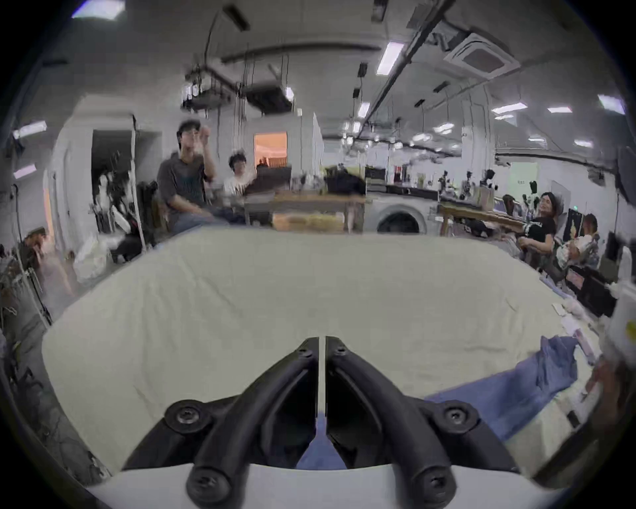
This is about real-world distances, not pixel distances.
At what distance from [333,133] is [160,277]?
8.40 meters

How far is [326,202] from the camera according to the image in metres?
1.15

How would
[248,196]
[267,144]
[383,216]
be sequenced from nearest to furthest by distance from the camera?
[248,196], [383,216], [267,144]

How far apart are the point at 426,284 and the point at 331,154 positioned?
26.460 ft

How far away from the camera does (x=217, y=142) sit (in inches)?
181.54

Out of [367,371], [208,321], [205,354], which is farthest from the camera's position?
[208,321]

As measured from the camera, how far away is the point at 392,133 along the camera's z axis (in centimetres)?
683.6

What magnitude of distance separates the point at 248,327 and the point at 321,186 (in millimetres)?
1098

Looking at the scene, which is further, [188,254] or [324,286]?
[188,254]

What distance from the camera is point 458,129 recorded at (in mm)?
4777

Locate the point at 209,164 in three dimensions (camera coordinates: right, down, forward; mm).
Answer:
(-834, -695, 1193)

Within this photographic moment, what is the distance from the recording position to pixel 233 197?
1.06 meters

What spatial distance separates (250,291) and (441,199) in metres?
1.55

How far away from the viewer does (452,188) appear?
511.9 centimetres

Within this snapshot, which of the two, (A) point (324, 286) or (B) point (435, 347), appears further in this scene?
(A) point (324, 286)

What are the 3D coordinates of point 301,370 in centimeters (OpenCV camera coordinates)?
(-0.8, 5.5, 7.9)

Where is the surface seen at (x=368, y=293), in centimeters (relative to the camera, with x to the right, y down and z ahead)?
(12.9, 9.7, 46.5)

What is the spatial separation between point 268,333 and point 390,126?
923.8cm

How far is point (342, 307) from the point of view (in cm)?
41.0

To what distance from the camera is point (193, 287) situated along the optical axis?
0.43 m

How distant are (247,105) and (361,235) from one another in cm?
664.9

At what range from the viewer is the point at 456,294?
0.45m

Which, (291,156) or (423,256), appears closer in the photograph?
(423,256)
